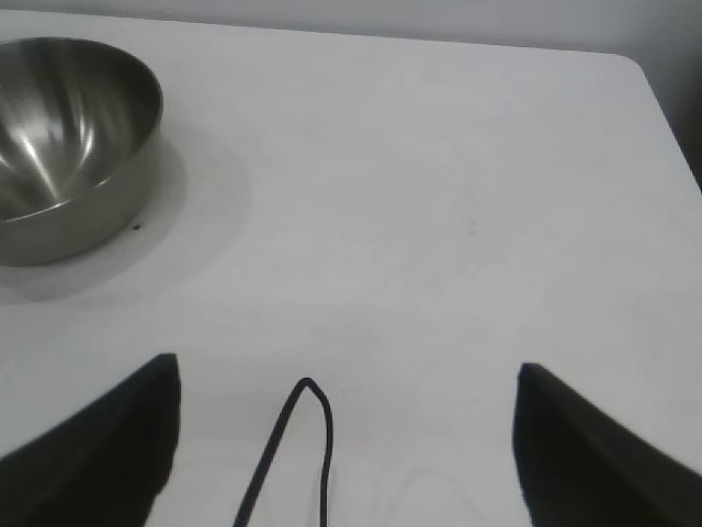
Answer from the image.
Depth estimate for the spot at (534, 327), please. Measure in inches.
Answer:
The depth is 15.7 inches.
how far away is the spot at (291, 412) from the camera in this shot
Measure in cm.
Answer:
The camera is 34.9 centimetres from the spot at (291, 412).
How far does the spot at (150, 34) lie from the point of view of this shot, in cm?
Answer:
Roughly 64.8 centimetres from the viewpoint.
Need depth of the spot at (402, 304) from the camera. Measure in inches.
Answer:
The depth is 16.0 inches.
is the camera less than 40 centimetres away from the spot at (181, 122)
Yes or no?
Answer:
no
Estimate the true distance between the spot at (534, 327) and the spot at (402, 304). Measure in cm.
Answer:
It comes to 9.4 centimetres.
